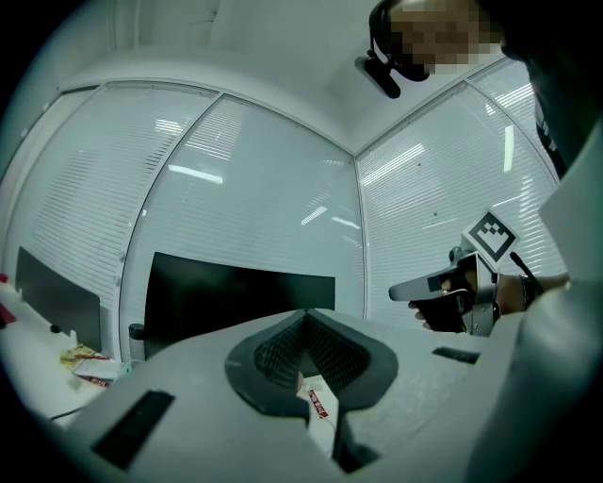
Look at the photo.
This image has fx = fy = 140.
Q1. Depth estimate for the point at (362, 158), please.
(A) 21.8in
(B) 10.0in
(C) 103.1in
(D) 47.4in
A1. D

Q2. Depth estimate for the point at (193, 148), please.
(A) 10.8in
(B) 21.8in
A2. B

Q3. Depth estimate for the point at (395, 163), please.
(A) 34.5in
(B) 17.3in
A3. A

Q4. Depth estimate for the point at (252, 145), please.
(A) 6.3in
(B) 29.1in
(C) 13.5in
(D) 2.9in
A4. B

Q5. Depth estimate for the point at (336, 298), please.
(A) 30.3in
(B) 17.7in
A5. A

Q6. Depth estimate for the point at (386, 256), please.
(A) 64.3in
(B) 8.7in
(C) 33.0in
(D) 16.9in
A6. C

